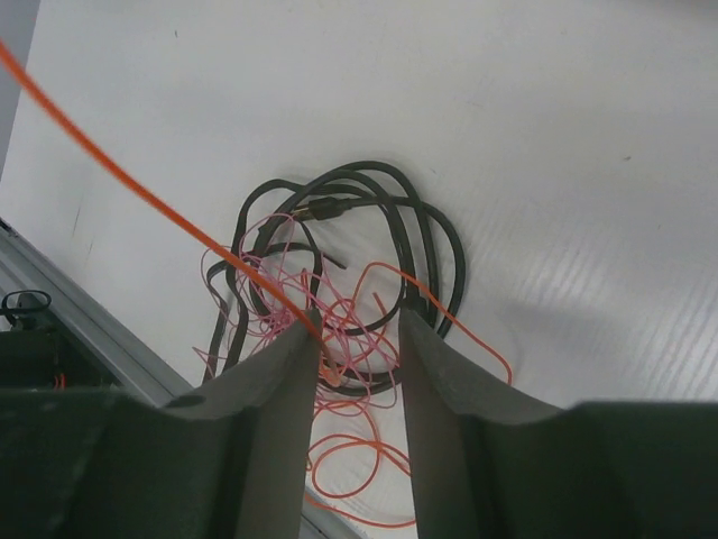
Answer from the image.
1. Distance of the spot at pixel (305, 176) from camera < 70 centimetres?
yes
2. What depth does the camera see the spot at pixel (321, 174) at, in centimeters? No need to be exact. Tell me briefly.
About 30 centimetres.
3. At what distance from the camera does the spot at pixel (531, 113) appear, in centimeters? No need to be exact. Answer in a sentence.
Its depth is about 23 centimetres.
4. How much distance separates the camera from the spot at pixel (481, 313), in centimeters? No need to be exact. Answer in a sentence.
Its depth is about 24 centimetres.
